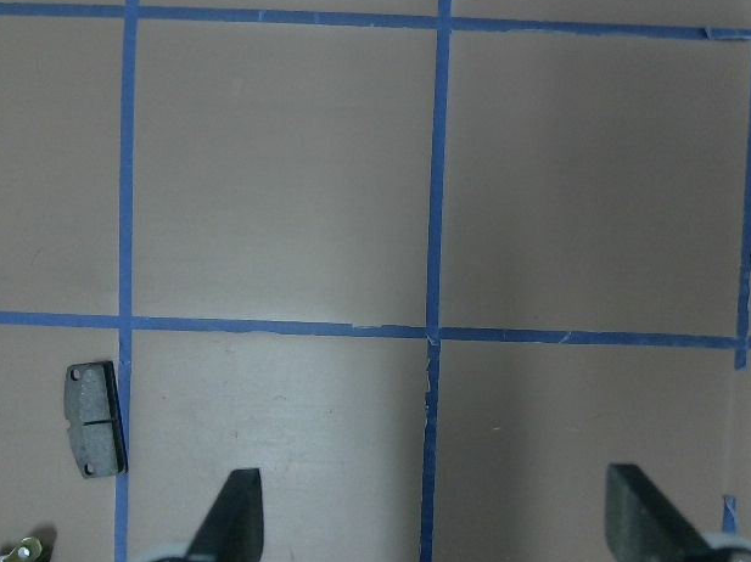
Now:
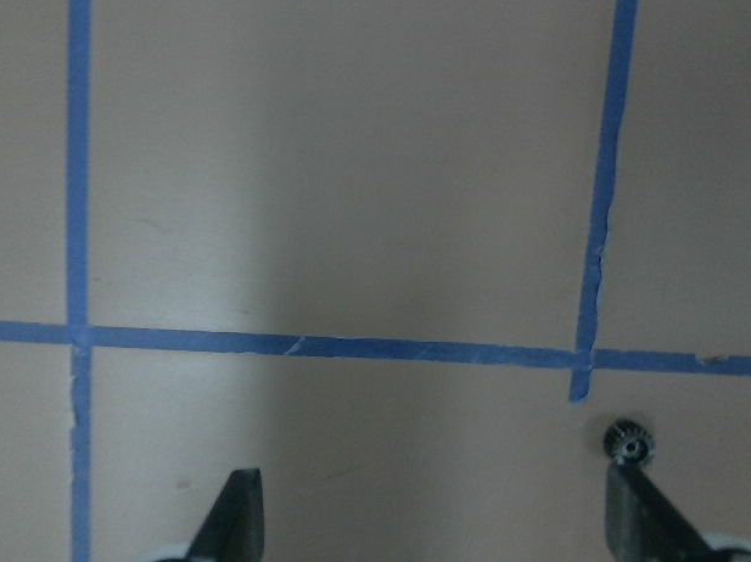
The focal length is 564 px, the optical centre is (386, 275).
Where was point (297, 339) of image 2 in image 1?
[566, 333]
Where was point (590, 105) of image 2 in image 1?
[739, 189]
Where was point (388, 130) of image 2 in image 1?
[621, 206]
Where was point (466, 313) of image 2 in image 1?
[670, 315]
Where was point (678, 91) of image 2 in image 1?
out of view
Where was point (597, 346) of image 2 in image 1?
[749, 334]
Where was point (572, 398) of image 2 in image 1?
[736, 367]
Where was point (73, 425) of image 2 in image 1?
[424, 391]
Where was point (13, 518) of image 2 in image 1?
[382, 454]
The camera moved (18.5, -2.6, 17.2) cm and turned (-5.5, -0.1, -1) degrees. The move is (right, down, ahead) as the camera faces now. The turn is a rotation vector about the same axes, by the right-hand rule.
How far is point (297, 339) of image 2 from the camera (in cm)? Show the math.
In image 1: (566, 333)
Lens distortion: small
With the camera's turn undone = (566, 333) rotated by (5.5, 0.1, 1) degrees = (566, 282)
Parallax in x = 566 - 297 = 269 px
Pixels from centre = 566 - 386 = 180 px
Depth = (focal length * move right - pixels from centre * move ahead) / parallax = (564 * 18.5 - 180 * 17.2) / 269 = (10434 - 3096) / 269 = 7338 / 269 = 27.3 cm
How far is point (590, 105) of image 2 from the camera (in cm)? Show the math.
In image 1: (739, 189)
Lens distortion: small
With the camera's turn undone = (739, 189) rotated by (5.5, 0.1, 1) degrees = (749, 139)
Parallax in x = 749 - 590 = 159 px
Pixels from centre = 749 - 386 = 363 px
Depth = (focal length * move right - pixels from centre * move ahead) / parallax = (564 * 18.5 - 363 * 17.2) / 159 = (10434 - 6243.6) / 159 = 4190.4 / 159 = 26.4 cm
